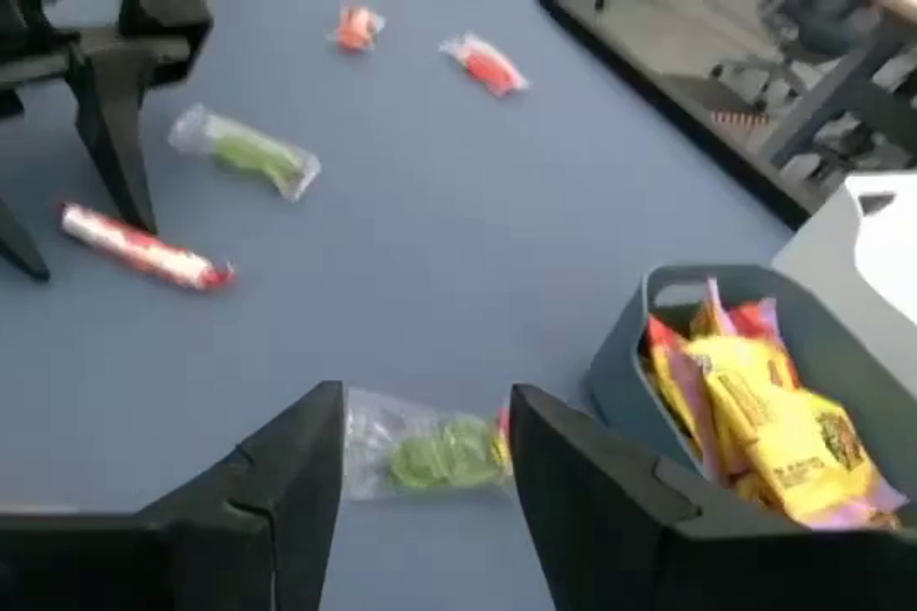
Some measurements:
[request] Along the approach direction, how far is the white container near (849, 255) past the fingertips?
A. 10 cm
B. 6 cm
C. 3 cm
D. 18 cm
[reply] D
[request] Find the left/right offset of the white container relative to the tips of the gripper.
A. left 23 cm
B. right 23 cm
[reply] B
